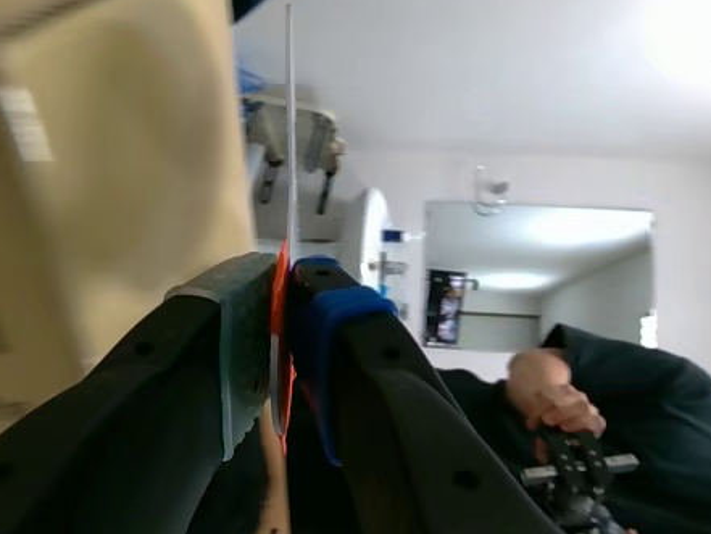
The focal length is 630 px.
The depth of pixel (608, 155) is 2528 mm.
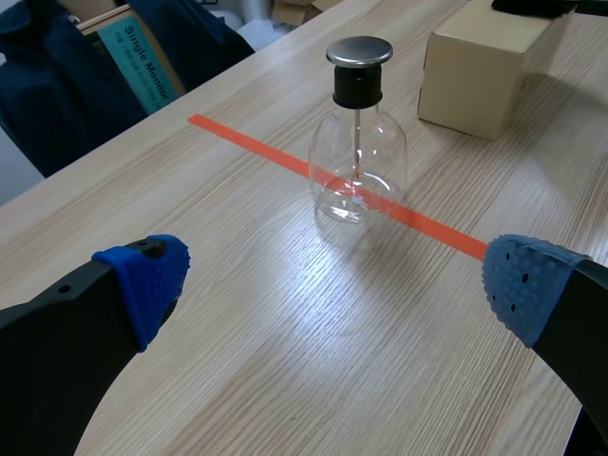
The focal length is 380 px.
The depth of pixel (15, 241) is 414 mm.
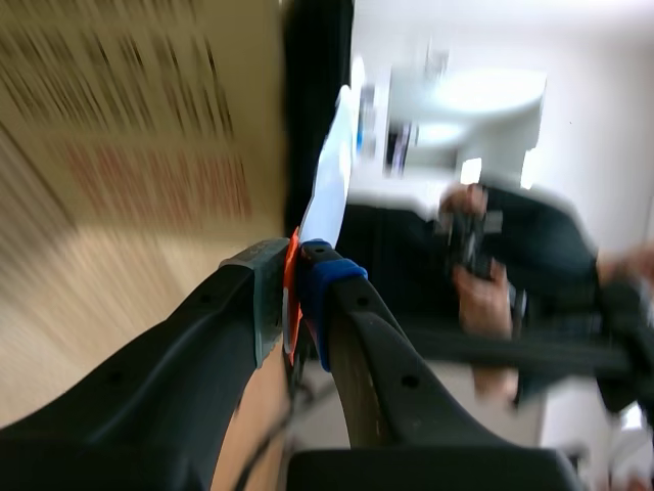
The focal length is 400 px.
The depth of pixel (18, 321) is 152 mm.
